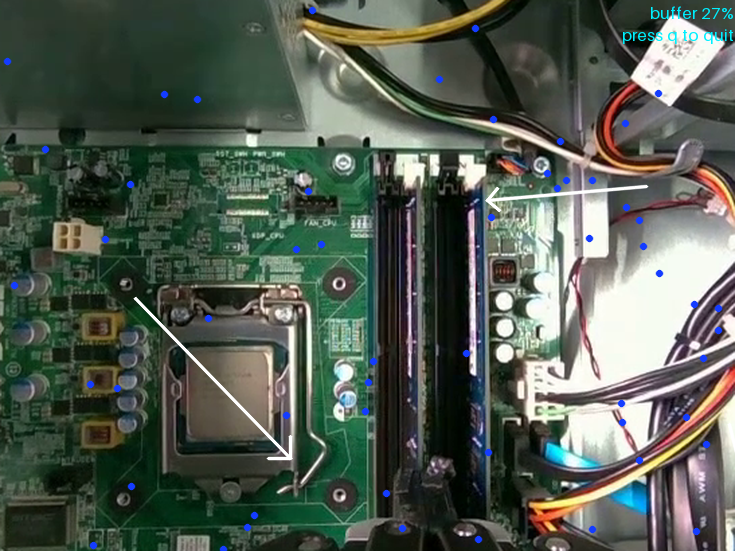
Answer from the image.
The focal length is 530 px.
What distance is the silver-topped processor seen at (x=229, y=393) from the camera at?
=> 18.3 centimeters
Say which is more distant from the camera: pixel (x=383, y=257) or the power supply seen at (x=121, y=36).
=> Pixel (x=383, y=257)
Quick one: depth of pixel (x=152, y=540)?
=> 18.5 centimeters
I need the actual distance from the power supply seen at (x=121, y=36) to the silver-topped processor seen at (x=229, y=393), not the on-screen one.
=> 11.2 centimeters
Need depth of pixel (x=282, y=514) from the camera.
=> 18.7 centimeters
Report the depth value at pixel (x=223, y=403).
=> 18.3 centimeters
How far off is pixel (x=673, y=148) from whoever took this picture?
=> 18.6 centimeters
